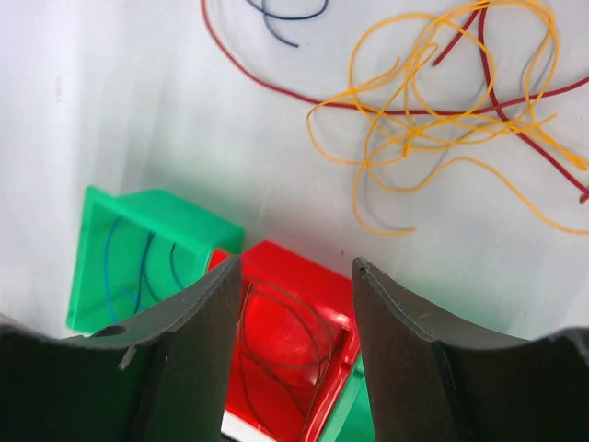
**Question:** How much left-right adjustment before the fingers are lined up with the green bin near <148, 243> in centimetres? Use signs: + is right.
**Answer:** -15.3

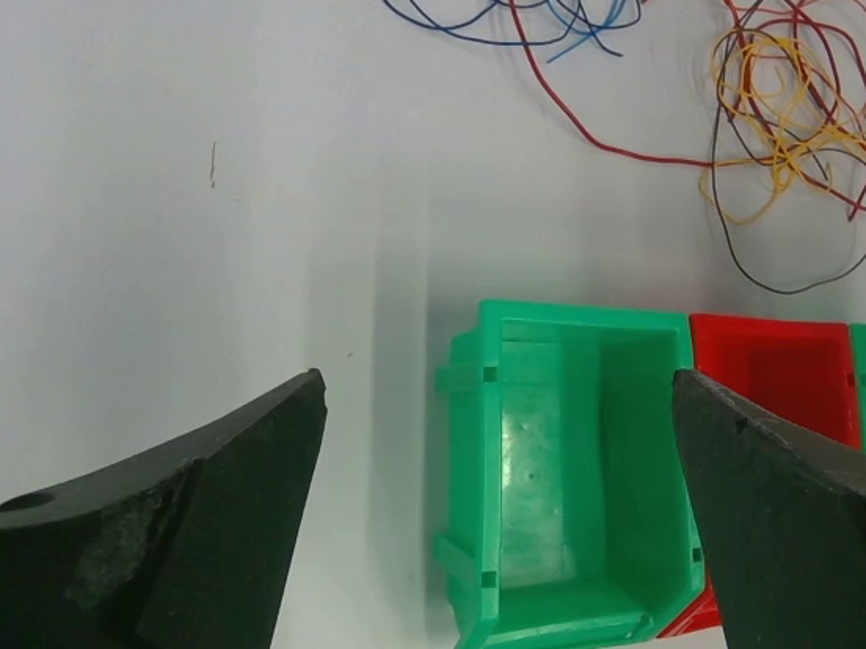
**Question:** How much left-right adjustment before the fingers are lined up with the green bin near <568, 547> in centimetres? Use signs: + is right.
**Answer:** 4.1

